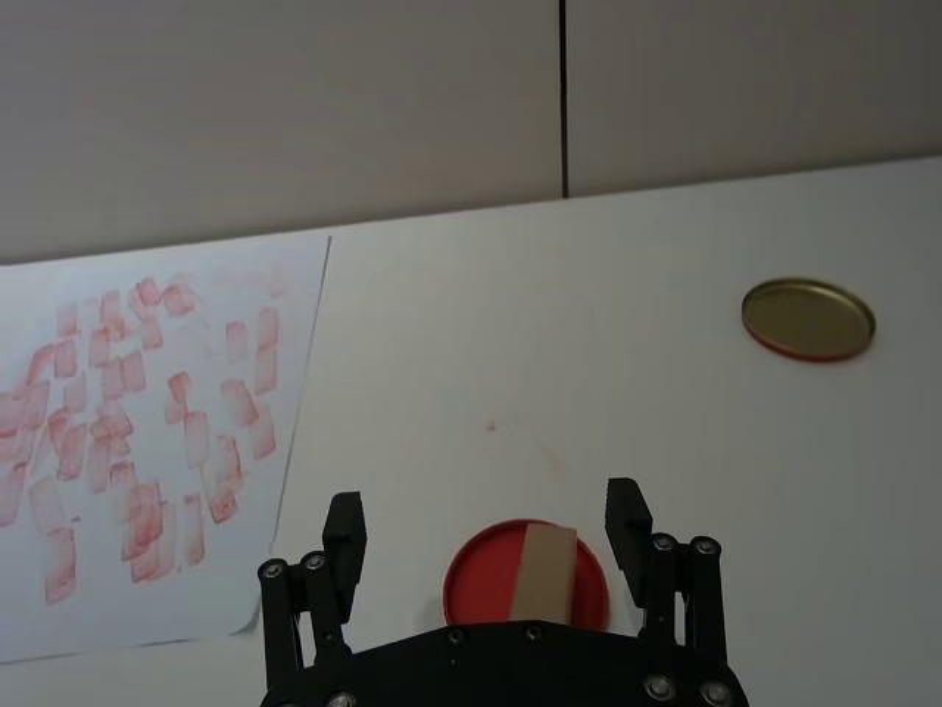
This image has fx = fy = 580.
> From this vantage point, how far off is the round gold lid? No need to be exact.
321 mm
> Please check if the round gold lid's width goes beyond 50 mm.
yes
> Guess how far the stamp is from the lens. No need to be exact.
212 mm
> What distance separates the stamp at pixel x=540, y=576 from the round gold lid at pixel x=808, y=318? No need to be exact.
221 mm
